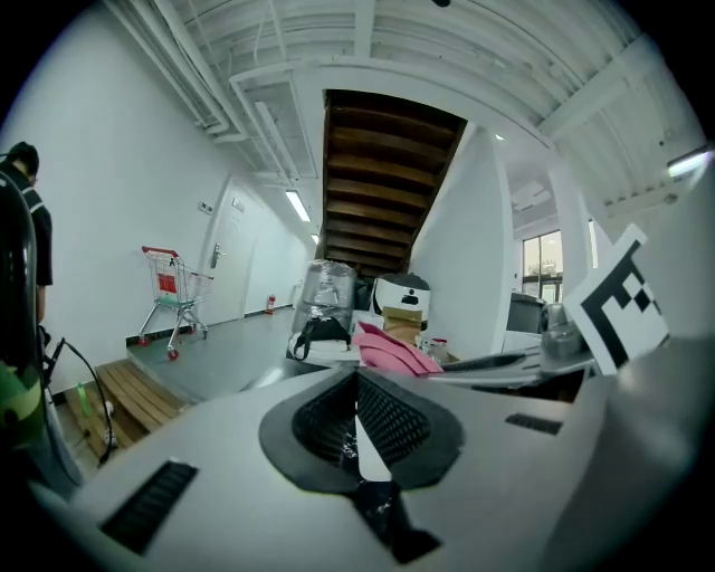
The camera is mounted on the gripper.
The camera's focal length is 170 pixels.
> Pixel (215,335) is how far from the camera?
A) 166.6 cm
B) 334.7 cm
A
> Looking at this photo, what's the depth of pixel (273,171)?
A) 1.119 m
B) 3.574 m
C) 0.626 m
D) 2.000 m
D
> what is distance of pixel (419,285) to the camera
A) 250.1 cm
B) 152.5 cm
B
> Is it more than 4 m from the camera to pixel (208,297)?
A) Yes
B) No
B
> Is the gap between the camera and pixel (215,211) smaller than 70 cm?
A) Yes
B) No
B
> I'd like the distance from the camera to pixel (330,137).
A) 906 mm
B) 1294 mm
B
